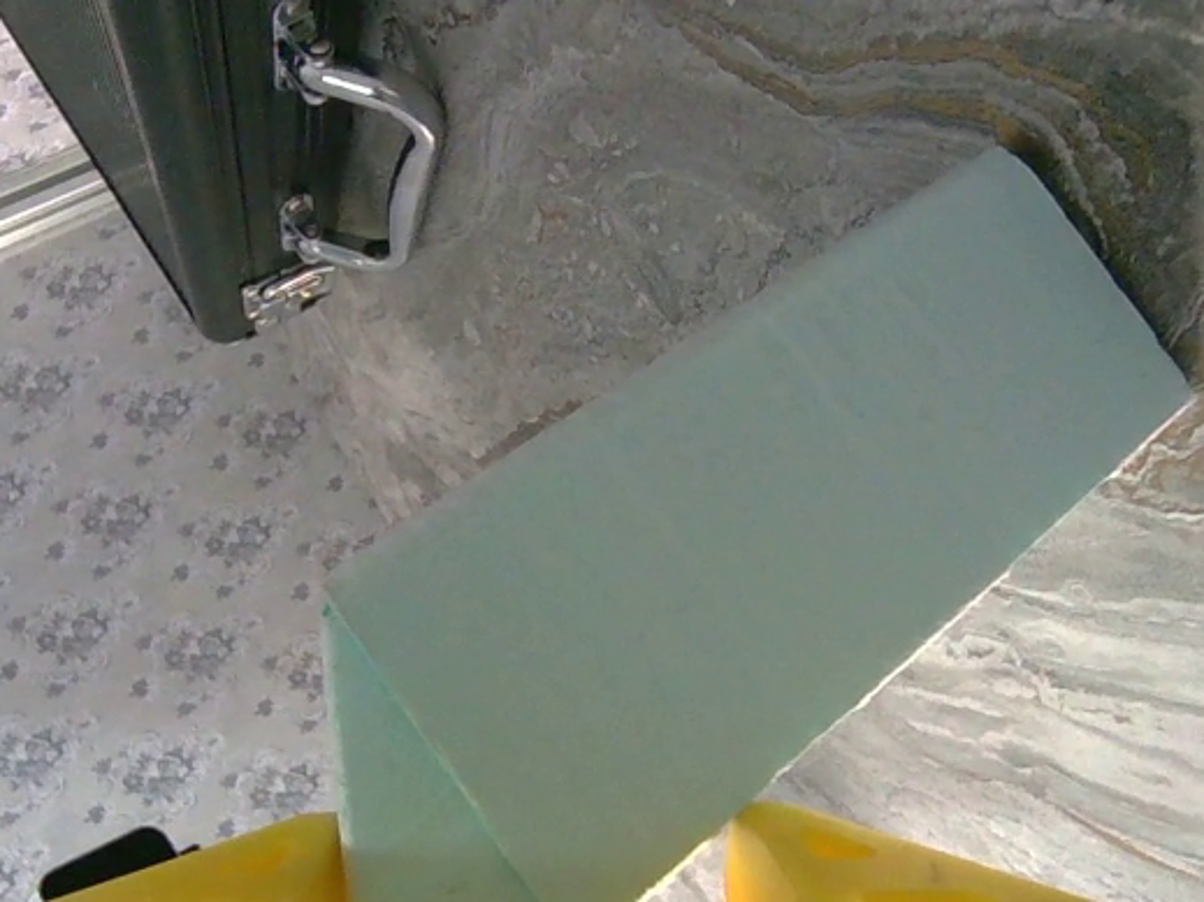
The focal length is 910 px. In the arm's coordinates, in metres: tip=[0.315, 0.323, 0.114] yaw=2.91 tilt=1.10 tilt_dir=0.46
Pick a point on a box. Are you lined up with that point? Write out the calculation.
Box: pixel (722, 555)
Spot straight below the gripper: (1149, 418)
Error right in the image: about -0.013 m
Error up in the image: about 0.014 m (as if seen from straight overhead; perspective puts the point's pixel below the landing spot)
Image right, in the arm's axes = (cos(yaw), sin(yaw)) = (cos(2.91), sin(2.91)) = (-0.973, 0.230)
Image up, in the arm's axes = (-sin(yaw), cos(yaw)) = (-0.230, -0.973)
Move = error right * image right + error up * image up = -0.013 * (-0.973, 0.230) + 0.014 * (-0.230, -0.973) = (0.009, -0.017) m
Goal = tip + move = (0.315, 0.323) + (0.009, -0.017) = (0.324, 0.306) m
Distance to move = sqrt(0.009^2 + (-0.017)^2) = 0.019 m
Lined up (within 0.02 m)? 0.019 < 0.02, so yes
